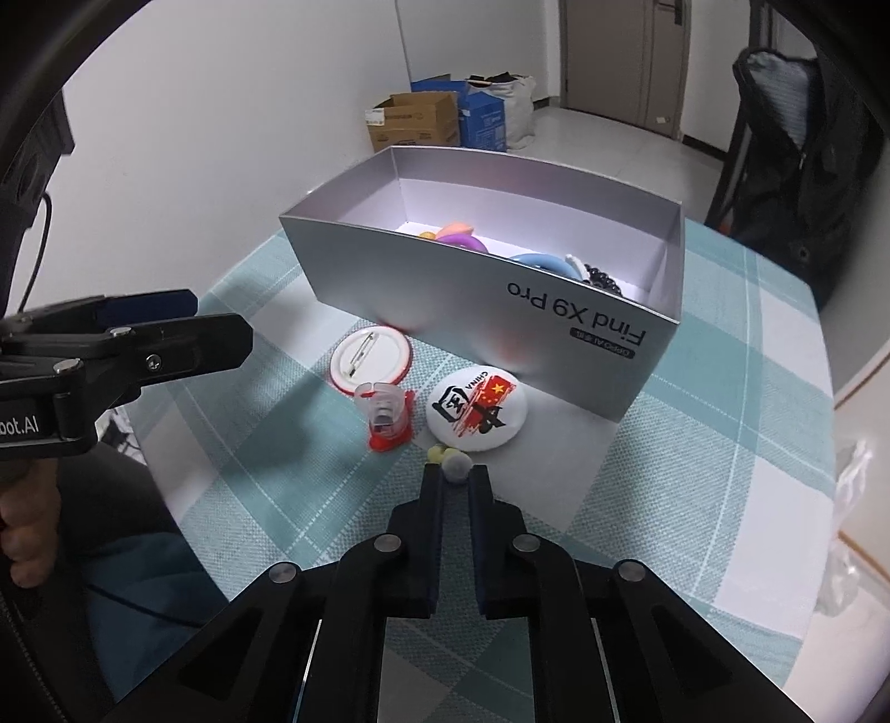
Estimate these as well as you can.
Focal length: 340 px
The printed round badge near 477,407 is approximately 41 mm in width.
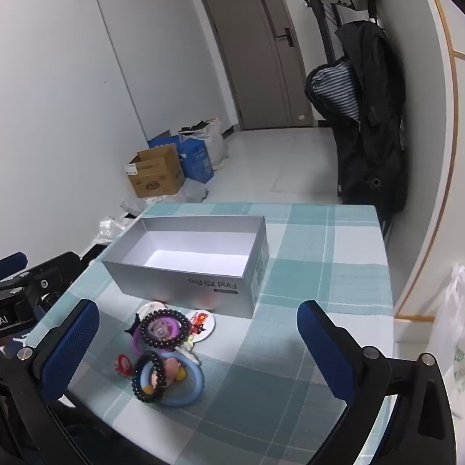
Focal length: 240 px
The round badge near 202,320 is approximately 24 mm in width.
